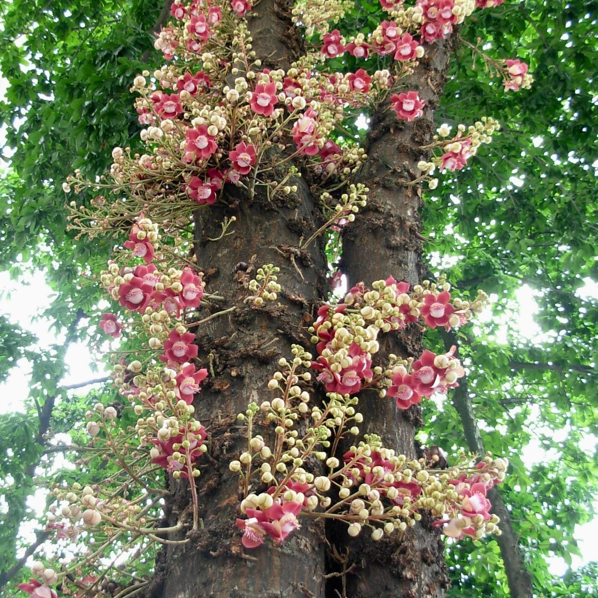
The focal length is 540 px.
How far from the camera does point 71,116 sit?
376 cm

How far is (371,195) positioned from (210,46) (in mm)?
1269

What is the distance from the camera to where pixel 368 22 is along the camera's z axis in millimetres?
4570

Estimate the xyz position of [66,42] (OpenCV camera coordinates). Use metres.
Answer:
(-1.99, -2.19, 4.65)

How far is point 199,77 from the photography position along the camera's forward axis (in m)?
2.69

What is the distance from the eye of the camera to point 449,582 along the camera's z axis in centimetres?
173

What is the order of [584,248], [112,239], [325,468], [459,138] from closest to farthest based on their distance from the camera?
[325,468] < [459,138] < [112,239] < [584,248]

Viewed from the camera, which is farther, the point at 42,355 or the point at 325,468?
the point at 42,355

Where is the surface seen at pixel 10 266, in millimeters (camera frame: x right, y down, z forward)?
(-3571, -407, 6730)

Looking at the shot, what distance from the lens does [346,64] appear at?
4.57 metres

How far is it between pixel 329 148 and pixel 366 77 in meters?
0.48

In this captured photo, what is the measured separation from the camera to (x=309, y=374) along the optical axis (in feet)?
5.17

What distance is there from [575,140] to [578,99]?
0.35 metres

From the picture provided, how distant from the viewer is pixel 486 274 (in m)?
6.40

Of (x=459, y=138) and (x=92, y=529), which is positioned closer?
(x=92, y=529)

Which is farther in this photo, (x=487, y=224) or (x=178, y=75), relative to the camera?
(x=487, y=224)

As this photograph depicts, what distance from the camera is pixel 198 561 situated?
1.47 m

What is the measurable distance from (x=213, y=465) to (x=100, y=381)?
7722 mm

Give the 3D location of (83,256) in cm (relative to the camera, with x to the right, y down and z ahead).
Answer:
(-177, -35, 448)

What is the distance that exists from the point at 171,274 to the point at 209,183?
2.20ft

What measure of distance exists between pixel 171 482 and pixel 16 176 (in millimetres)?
7846

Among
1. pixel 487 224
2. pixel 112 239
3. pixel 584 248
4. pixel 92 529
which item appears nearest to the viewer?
pixel 92 529

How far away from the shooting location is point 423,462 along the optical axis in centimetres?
170
